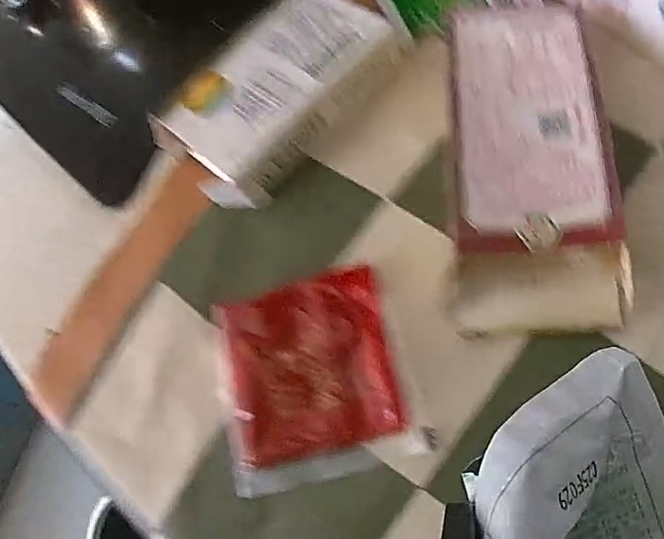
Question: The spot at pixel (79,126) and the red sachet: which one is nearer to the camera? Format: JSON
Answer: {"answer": "red sachet"}

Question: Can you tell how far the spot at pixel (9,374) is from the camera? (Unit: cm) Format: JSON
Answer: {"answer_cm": 111.0}

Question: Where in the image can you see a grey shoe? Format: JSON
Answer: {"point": null}

